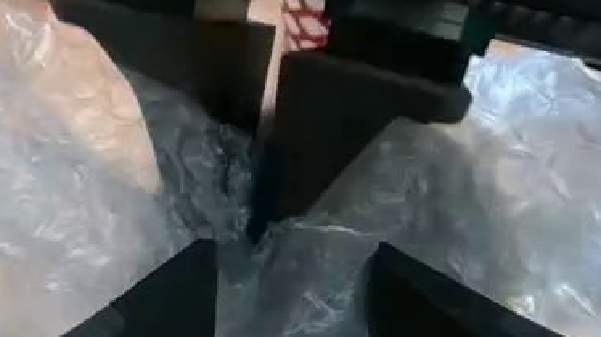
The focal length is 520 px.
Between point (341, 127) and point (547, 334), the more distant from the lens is point (341, 127).
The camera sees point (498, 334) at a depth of 6.9 centimetres.
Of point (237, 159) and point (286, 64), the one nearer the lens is point (286, 64).
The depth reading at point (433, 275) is 9.0 centimetres.
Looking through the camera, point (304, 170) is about 9.9 centimetres away.
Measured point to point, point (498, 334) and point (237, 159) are 6.0 centimetres apart.
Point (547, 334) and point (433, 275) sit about 2.2 centimetres from each other.
